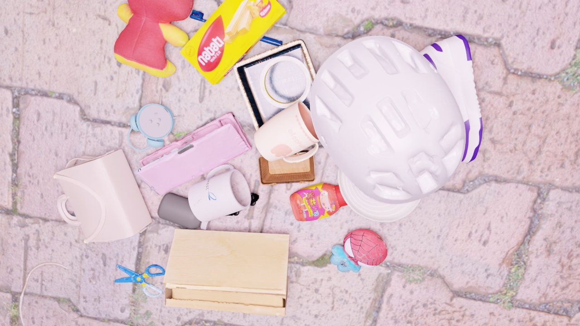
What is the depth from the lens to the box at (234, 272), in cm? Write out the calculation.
Opposite edges: (165, 269), (287, 275)
Physical size parallel to the image plane ≈ 25.9 cm
Size in the image = √((287 − 165)² + (275 − 269)²) = 122 px
Focal length ≈ 420 px
Depth = focal length × physical size / size in the image = 420 × 25.9 / 122 = 89.2 cm
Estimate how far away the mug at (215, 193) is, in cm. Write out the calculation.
Opposite edges: (189, 205), (246, 181)
Physical size parallel to the image plane ≈ 12.8 cm
Size in the image = √((246 − 189)² + (205 − 181)²) = 62 px
Depth = focal length × physical size / size in the image = 420 × 12.8 / 62 = 86.7 cm
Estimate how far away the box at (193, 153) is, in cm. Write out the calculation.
Opposite edges: (140, 179), (241, 126)
Physical size parallel to the image plane ≈ 23.5 cm
Size in the image = √((241 − 140)² + (179 − 126)²) = 114 px
Depth = focal length × physical size / size in the image = 420 × 23.5 / 114 = 86.6 cm
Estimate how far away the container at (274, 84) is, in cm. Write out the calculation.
Opposite edges: (243, 97), (314, 70)
Physical size parallel to the image plane ≈ 15.1 cm
Size in the image = √((314 − 243)² + (97 − 70)²) = 76 px
Depth = focal length × physical size / size in the image = 420 × 15.1 / 76 = 83.4 cm
